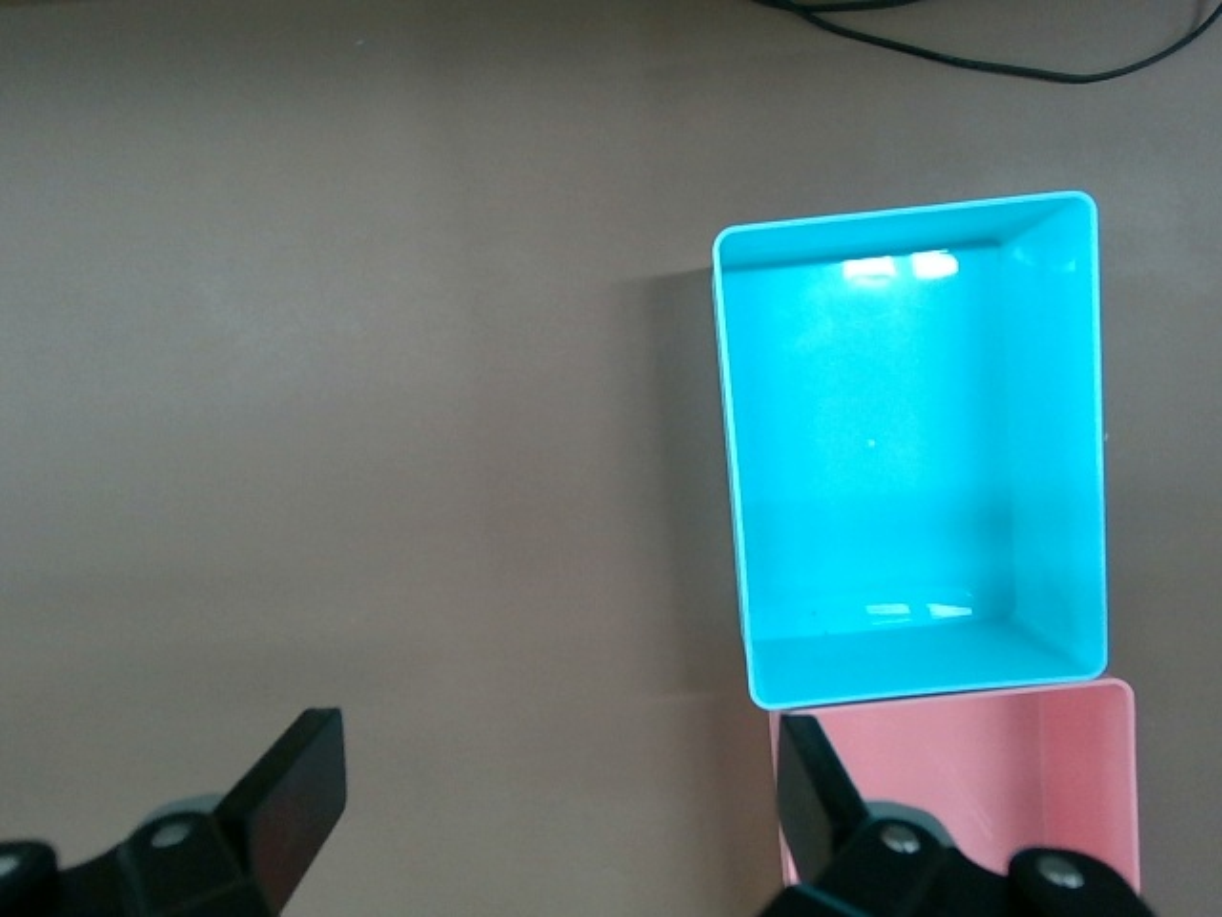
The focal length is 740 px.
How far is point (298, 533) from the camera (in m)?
0.589
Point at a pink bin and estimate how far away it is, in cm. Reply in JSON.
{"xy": [1020, 768], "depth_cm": 59.5}
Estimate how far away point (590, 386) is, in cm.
57.5
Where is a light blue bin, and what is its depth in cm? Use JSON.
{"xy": [913, 405], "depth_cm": 57.1}
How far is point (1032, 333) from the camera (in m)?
0.531
